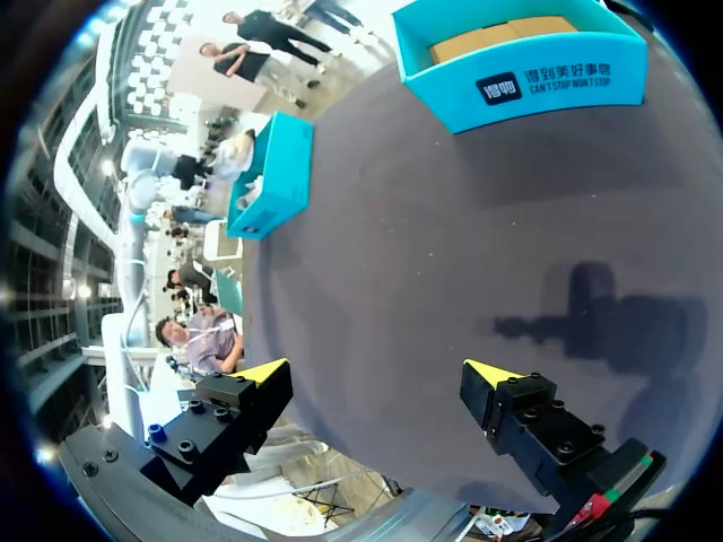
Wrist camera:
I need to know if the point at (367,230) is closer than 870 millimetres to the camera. Yes
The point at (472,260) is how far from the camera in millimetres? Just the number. 310
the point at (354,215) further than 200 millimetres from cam Yes
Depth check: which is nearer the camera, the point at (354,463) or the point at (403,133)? point at (403,133)
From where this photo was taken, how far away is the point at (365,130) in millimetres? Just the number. 468
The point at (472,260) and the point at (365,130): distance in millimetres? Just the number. 384
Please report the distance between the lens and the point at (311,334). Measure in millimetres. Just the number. 558
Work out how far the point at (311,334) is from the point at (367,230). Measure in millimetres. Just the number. 294
